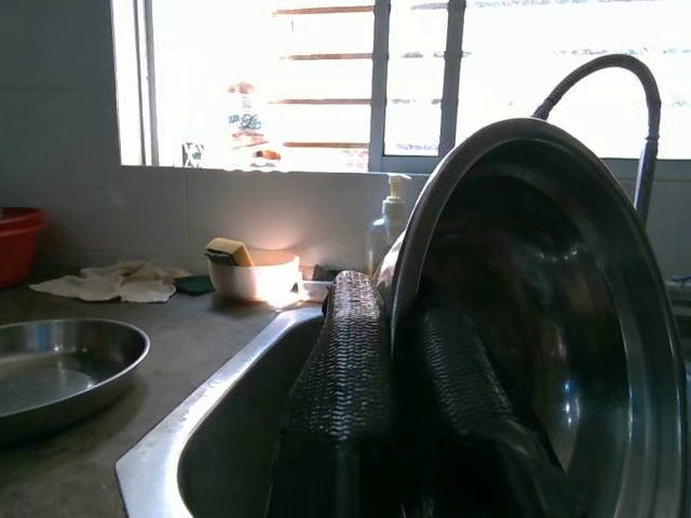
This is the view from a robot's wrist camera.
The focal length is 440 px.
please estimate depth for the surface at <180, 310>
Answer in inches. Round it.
Depth: 23 inches.
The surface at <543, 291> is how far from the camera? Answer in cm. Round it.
About 19 centimeters from the camera.
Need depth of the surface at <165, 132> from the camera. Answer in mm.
Depth: 844 millimeters.
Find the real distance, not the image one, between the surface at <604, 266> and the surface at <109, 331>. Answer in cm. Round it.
roughly 42 centimeters
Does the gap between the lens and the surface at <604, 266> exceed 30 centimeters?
nope
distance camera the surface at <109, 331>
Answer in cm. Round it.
Roughly 42 centimeters.
